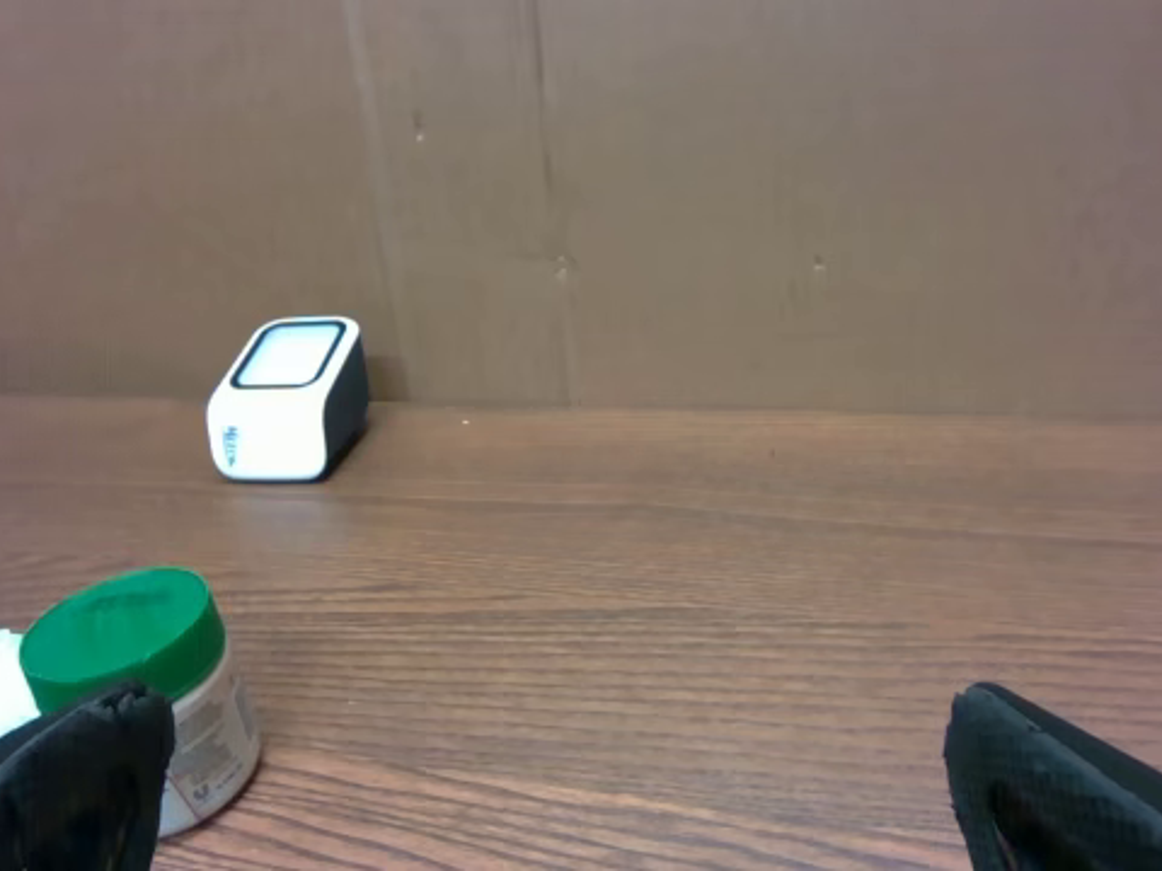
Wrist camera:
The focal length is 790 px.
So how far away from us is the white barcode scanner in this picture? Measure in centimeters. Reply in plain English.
Its depth is about 55.1 cm.
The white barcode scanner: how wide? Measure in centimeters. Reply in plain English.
About 11.1 cm across.
